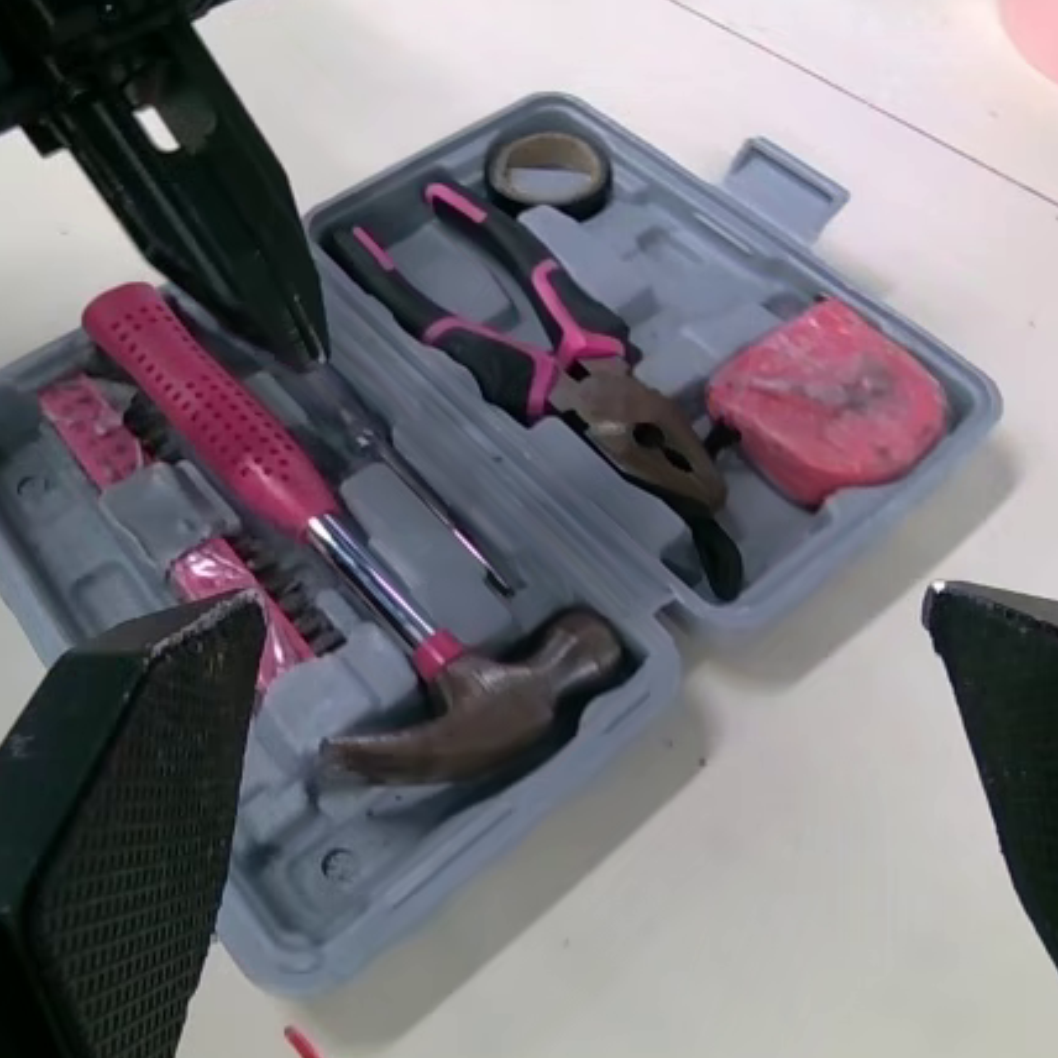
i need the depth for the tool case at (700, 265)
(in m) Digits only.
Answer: 0.311
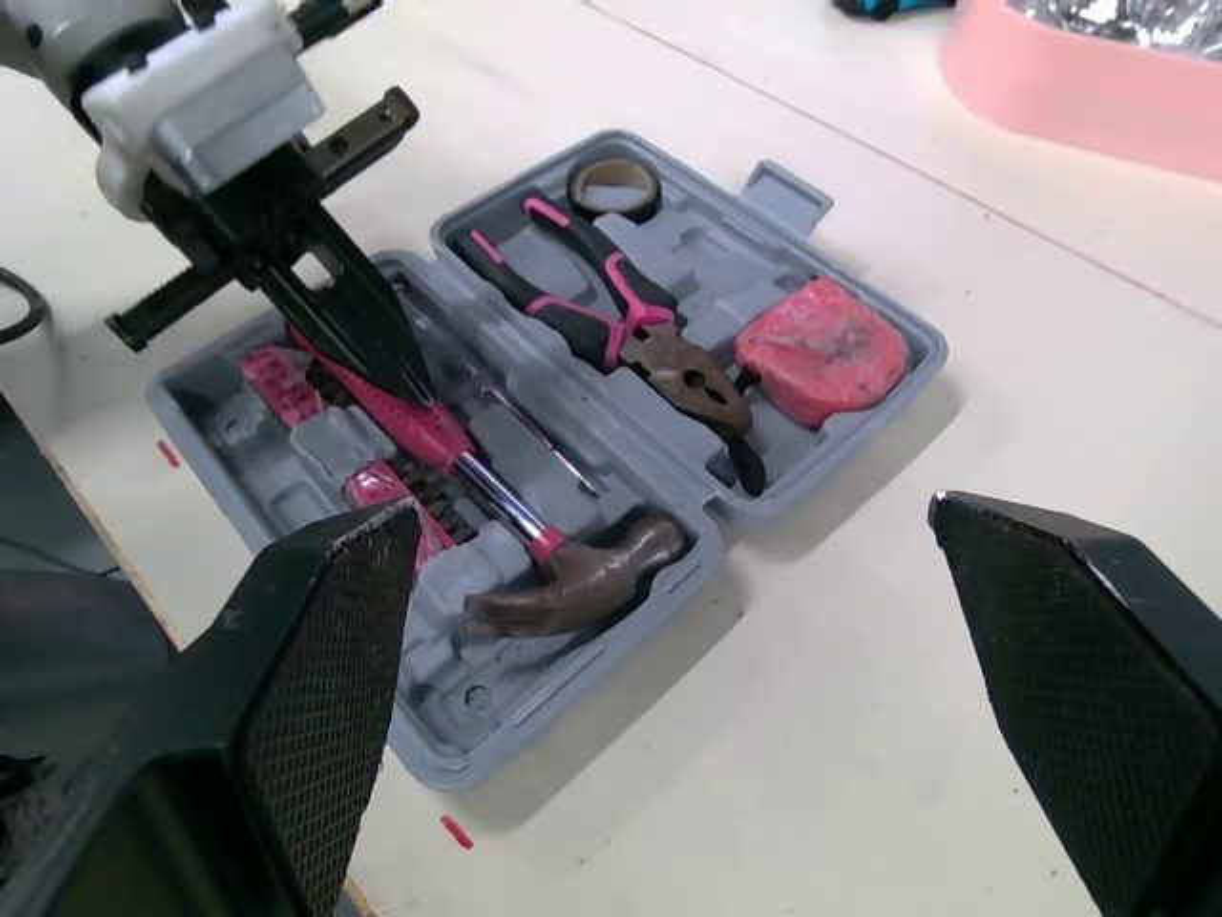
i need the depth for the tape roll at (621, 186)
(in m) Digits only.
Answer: 0.360
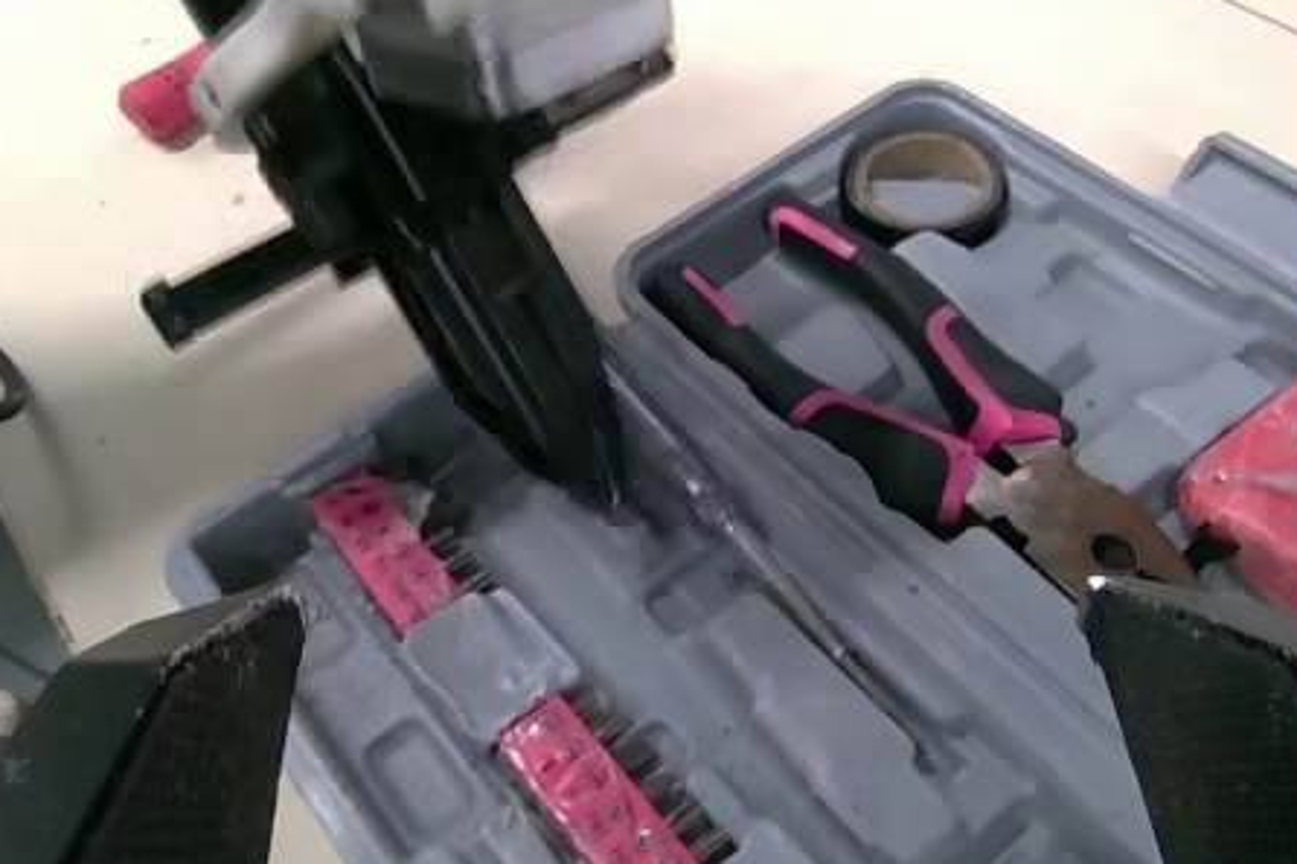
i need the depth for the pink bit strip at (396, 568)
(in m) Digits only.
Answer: 0.252
